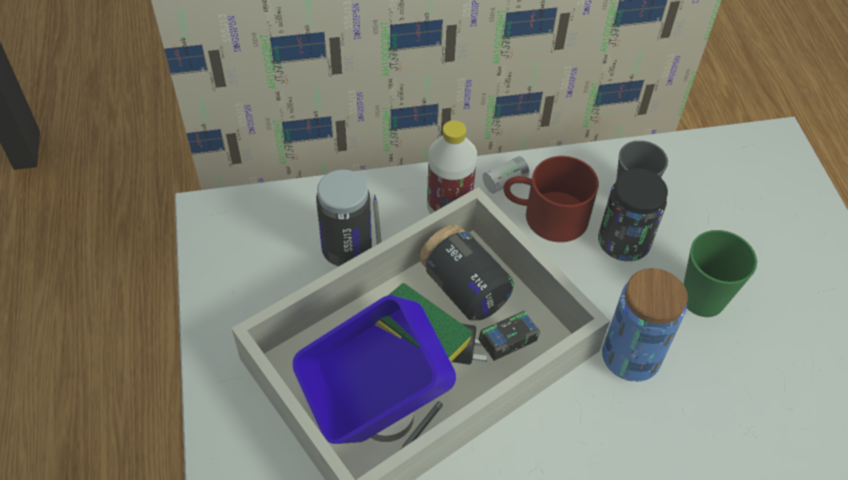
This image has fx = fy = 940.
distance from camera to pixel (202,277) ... 1.27 m
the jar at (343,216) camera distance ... 1.19 m
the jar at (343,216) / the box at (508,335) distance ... 0.25 m
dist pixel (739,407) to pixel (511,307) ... 0.31 m
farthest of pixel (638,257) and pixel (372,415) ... Pixel (638,257)
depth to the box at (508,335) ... 1.16 m
